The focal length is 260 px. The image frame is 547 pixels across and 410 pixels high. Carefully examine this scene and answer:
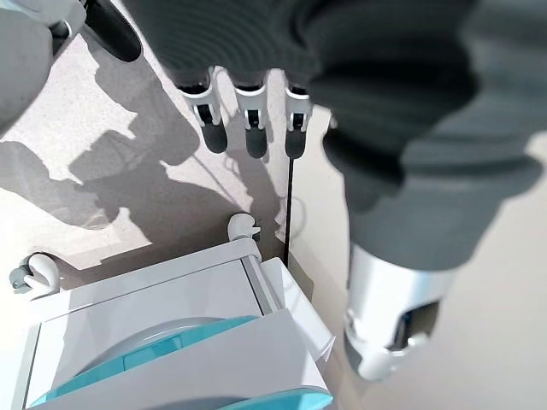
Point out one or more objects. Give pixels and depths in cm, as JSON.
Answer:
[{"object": "cabinet", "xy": [155, 317], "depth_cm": 62.1}]

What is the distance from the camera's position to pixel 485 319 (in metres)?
0.392

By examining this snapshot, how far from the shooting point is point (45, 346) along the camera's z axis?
581 millimetres

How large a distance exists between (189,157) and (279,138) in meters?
0.257

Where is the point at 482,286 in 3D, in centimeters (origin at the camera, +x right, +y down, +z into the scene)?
(31.2, 8.9, 38.7)

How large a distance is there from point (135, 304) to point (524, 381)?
736 mm

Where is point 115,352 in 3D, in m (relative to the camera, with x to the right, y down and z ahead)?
(-0.316, 0.265, 0.557)

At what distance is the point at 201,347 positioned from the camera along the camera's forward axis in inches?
11.67

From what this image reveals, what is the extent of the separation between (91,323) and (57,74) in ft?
1.757

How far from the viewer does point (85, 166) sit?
2.144ft

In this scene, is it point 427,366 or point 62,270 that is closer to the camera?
point 427,366

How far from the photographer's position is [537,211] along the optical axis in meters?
0.308

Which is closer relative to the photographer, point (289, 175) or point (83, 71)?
point (83, 71)

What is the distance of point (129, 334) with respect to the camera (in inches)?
23.17

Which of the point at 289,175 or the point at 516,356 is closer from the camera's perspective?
the point at 516,356

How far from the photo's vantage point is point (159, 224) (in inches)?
31.38

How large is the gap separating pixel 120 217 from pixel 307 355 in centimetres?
67.5

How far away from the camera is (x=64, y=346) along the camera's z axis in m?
0.577
